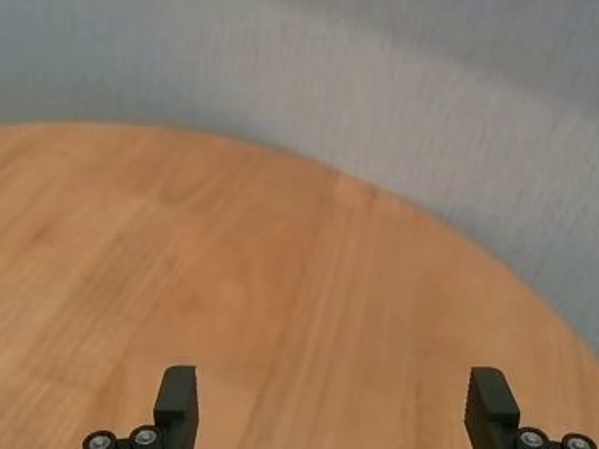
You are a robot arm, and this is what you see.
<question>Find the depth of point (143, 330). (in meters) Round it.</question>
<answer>0.37 meters.</answer>
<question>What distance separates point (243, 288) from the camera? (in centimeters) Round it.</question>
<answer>41 centimeters.</answer>
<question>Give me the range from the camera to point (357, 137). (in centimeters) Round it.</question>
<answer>53 centimeters.</answer>
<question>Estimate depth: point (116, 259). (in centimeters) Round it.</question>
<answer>41 centimeters.</answer>
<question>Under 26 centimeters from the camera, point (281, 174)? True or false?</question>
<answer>False.</answer>
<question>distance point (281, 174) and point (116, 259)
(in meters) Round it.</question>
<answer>0.16 meters.</answer>
